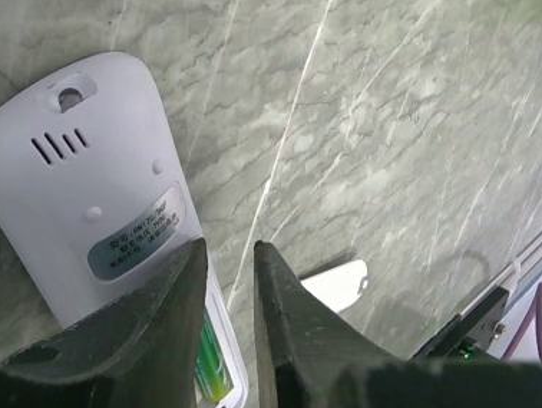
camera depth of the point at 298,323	91 millimeters.
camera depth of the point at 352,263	255 millimeters.
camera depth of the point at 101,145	122 millimeters.
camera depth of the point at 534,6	310 millimeters.
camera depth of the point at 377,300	311 millimeters.
